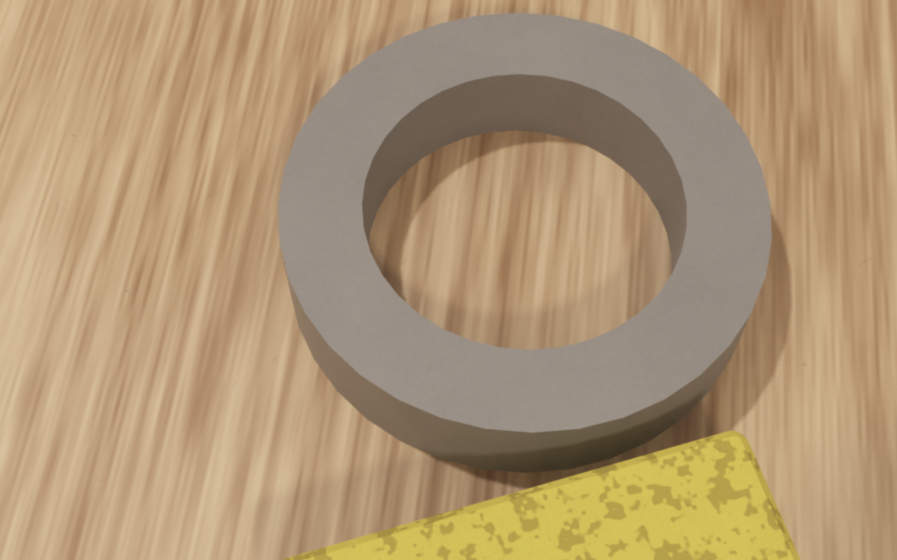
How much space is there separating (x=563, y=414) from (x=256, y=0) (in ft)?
0.520

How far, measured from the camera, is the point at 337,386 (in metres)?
0.310

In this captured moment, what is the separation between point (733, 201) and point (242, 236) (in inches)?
4.76

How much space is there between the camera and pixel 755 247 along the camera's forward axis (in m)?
0.305

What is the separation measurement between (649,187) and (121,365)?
13.8 centimetres

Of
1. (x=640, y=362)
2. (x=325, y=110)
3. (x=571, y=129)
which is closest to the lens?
(x=640, y=362)

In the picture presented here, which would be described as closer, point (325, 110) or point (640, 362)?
point (640, 362)

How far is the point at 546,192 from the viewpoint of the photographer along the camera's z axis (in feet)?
1.117

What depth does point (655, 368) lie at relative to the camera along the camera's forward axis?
29.0cm

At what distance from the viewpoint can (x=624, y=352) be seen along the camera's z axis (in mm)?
292

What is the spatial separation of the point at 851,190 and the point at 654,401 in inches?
3.73

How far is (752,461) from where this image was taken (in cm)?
27.4

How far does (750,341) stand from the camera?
32.0 centimetres

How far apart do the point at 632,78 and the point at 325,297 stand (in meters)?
0.096

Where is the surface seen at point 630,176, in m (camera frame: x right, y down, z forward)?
(0.047, -0.027, 0.343)

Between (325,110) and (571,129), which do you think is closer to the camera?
(325,110)

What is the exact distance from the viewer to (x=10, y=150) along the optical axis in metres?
0.346

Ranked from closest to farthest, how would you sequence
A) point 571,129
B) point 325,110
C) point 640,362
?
point 640,362 < point 325,110 < point 571,129

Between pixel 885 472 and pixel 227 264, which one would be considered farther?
pixel 227 264

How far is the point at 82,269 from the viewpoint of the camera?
32.9cm

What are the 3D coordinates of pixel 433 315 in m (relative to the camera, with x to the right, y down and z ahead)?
(-0.004, 0.009, 0.323)

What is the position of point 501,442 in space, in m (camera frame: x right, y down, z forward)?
(0.012, 0.035, 0.288)
